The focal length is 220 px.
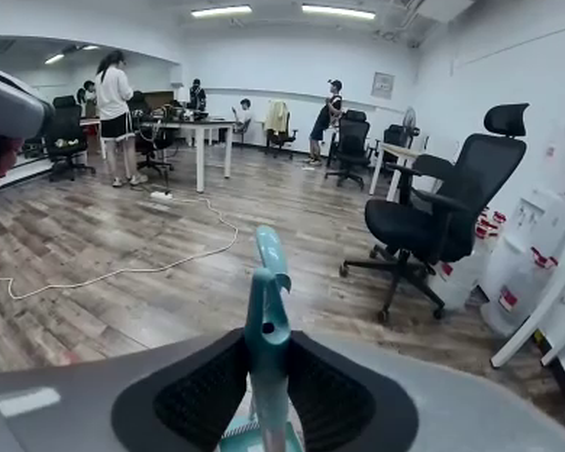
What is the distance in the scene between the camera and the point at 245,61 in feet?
14.022

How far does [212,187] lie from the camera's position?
7.898ft

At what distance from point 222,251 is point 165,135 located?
209.2cm

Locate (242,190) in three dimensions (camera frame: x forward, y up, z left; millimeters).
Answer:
(2431, 405, 450)

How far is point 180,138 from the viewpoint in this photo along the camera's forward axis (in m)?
5.041

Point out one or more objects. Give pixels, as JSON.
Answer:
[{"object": "teal handle", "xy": [265, 333]}]

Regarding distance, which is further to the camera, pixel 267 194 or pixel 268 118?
pixel 268 118

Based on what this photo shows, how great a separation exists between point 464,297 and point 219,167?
10.773ft

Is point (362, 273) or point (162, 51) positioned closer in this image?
point (362, 273)

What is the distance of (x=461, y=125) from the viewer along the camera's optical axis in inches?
85.73

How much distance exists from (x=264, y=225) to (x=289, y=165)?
7.827ft

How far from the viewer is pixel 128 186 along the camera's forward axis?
2.170m

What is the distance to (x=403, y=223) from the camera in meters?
1.013

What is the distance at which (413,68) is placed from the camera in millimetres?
3661

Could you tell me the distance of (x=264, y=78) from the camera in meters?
4.397

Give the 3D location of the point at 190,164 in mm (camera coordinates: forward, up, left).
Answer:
(3253, 993, 1464)

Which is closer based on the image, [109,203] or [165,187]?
[109,203]

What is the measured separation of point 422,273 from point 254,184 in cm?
204.4
